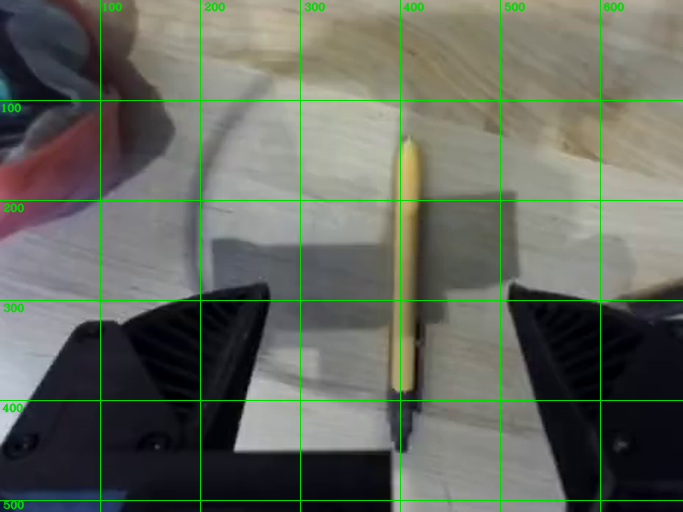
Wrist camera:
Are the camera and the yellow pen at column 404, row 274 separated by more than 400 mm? No.
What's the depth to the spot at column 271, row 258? Roughly 243 mm.
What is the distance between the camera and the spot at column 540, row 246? Roughly 234 mm.
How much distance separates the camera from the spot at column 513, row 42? Roughly 212 mm.
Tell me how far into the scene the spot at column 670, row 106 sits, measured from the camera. Roughly 215 mm.
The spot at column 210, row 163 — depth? Roughly 233 mm.
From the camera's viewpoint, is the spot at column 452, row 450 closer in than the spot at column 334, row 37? No.
